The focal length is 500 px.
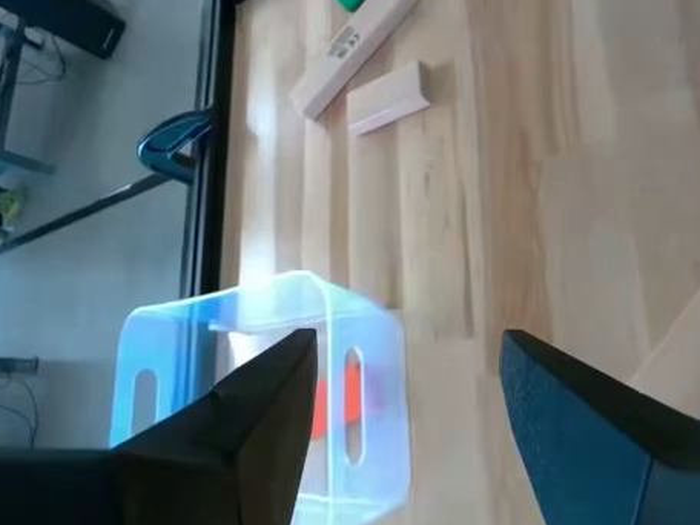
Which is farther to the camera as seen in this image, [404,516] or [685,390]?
[404,516]

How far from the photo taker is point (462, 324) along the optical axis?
0.928 ft

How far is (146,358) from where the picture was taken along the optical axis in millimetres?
363

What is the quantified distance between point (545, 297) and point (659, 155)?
8.8 cm

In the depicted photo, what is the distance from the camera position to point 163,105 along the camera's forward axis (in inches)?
96.99

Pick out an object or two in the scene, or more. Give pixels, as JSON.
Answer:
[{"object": "red block", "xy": [352, 393]}]

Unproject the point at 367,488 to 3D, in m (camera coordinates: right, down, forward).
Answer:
(0.009, 0.115, 0.251)

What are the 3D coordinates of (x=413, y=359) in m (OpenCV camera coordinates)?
(0.039, 0.059, 0.299)

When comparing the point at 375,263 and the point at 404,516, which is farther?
the point at 375,263

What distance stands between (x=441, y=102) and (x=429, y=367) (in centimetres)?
17.1

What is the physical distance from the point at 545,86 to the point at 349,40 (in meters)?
0.16

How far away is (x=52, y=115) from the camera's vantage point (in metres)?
3.33

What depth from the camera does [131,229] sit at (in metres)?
2.34

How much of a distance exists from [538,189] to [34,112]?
160.84 inches

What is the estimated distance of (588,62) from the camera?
26.7 centimetres

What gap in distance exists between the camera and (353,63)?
37.6 centimetres

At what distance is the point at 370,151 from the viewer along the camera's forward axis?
0.35 meters

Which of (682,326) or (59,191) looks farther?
(59,191)
